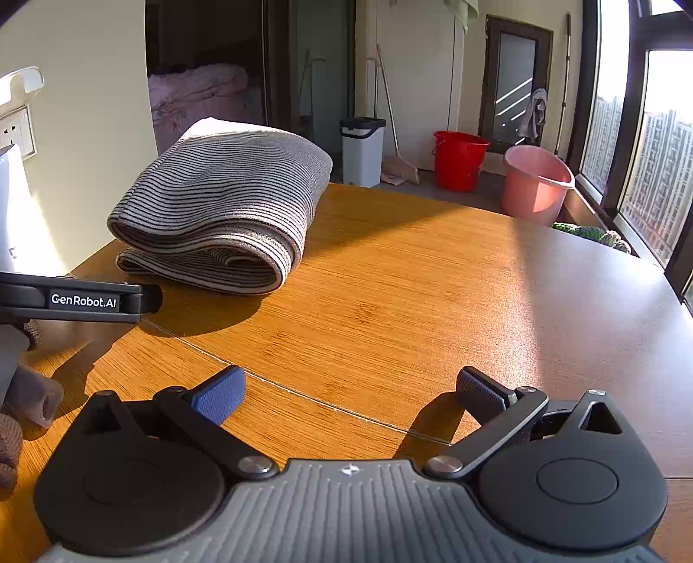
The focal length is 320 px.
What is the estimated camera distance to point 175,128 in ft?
4.117

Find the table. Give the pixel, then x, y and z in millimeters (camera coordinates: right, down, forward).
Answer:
(433, 282), at (57, -8, 218)

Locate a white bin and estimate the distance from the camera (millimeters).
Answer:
(362, 150), 1570 millimeters

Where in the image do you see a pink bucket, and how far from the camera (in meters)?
(537, 184), 1.332 meters

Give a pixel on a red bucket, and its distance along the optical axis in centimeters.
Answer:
[459, 160], 166.2 centimeters

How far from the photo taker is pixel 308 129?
1.844 metres

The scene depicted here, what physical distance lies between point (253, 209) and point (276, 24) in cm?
134.9

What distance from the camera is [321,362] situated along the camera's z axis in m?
0.162

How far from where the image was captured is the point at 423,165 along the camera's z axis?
2015 millimetres

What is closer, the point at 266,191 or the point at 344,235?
the point at 266,191

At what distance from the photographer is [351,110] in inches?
75.65

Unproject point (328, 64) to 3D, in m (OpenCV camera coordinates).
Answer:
(-0.142, -1.441, 1.656)

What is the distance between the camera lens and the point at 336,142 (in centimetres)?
203.1

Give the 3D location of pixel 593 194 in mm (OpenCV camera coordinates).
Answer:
(1336, -544, 1343)

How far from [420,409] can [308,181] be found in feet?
0.607

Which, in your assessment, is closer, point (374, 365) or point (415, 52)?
point (374, 365)

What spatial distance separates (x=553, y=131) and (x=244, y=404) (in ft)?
7.370

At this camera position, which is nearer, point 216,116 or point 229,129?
point 229,129

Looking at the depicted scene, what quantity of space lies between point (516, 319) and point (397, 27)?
2.119 metres

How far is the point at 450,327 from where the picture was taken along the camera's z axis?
18.3 cm

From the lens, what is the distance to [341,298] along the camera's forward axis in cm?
20.3
